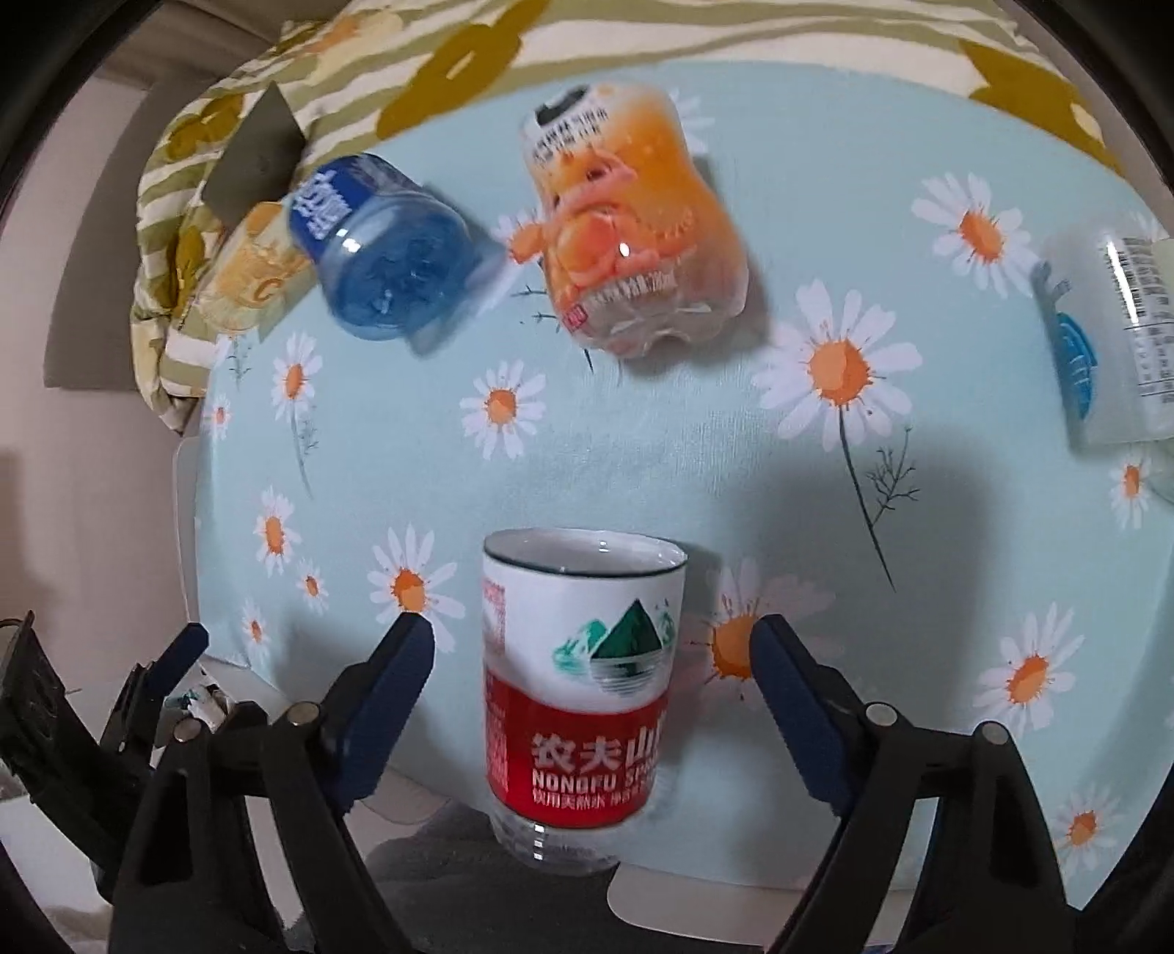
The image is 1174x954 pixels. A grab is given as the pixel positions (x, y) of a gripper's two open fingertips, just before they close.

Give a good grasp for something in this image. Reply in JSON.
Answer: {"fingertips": [[334, 330], [458, 182]]}

